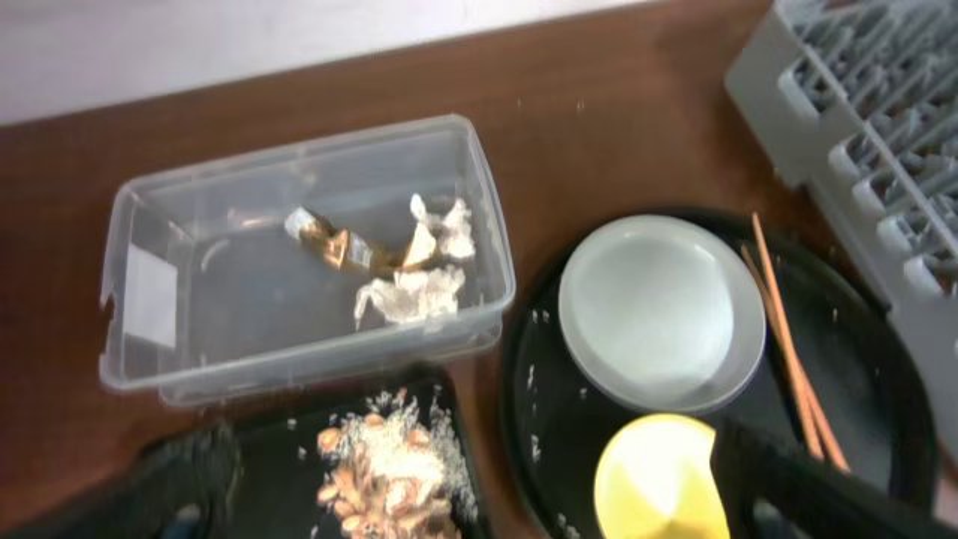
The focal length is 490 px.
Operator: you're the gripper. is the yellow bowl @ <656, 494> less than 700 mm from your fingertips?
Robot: Yes.
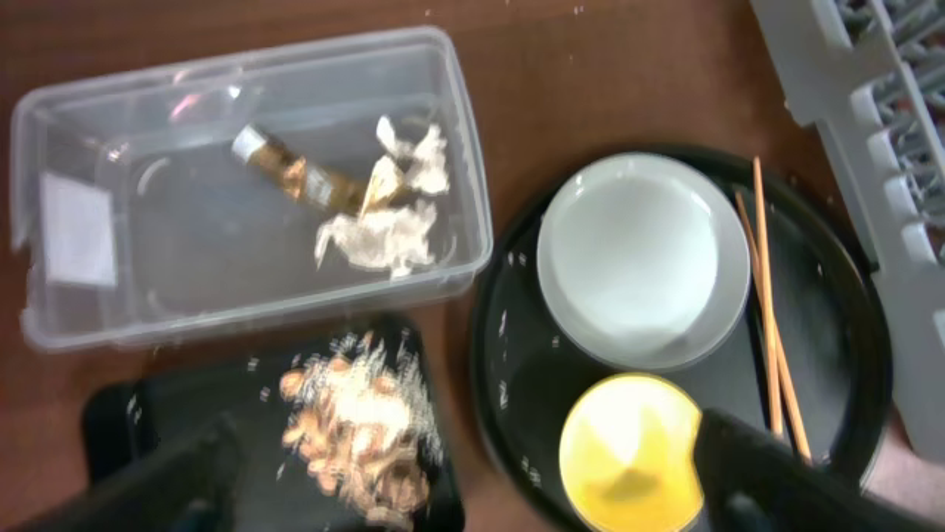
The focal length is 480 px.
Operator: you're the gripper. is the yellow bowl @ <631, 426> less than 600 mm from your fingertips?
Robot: Yes.
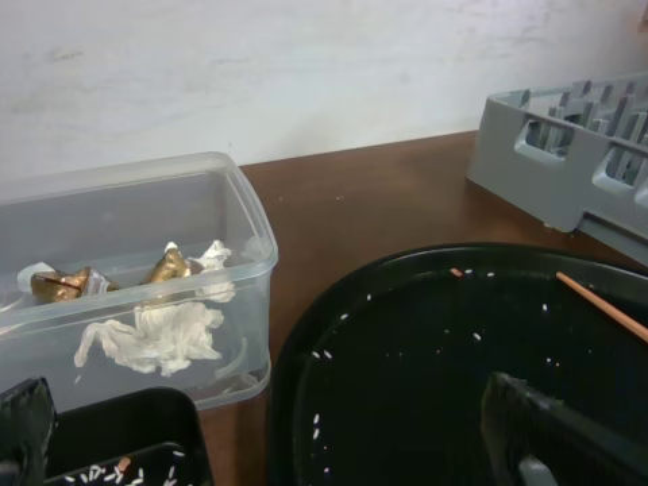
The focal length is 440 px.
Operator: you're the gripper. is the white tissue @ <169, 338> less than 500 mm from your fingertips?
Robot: Yes.
